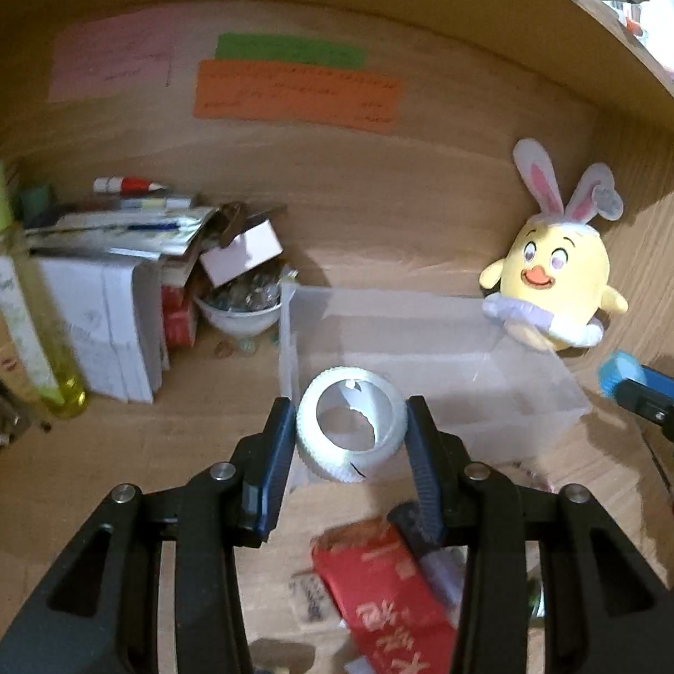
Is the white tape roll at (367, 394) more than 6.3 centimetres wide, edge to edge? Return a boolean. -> false
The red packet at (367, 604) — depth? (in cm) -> 14.3 centimetres
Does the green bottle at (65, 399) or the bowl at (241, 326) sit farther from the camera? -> the bowl
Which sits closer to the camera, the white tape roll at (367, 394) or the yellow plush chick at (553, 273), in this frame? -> the white tape roll
